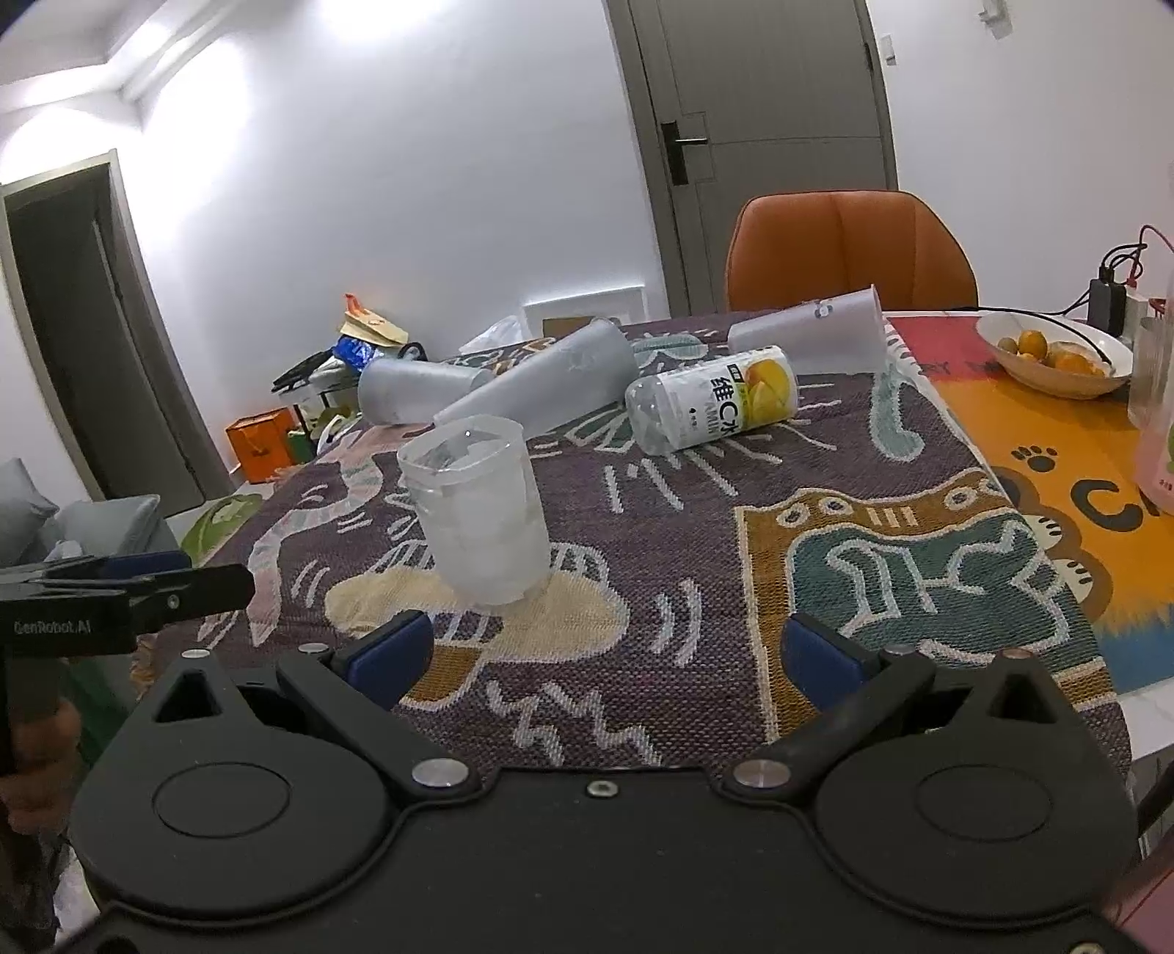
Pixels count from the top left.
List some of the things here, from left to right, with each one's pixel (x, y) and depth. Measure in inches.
orange box: [259, 442]; 90.6 in
clear plastic cup: [392, 390]; 22.3 in
clear plastic cup: [470, 483]; 10.3 in
clear plastic cup: [590, 369]; 19.0 in
patterned tablecloth: [652, 637]; 10.8 in
plastic bottle: [684, 408]; 15.5 in
gray door: [750, 99]; 56.2 in
brown leather chair: [786, 250]; 33.7 in
clear plastic cup: [845, 334]; 17.3 in
orange fruit: [1033, 343]; 17.0 in

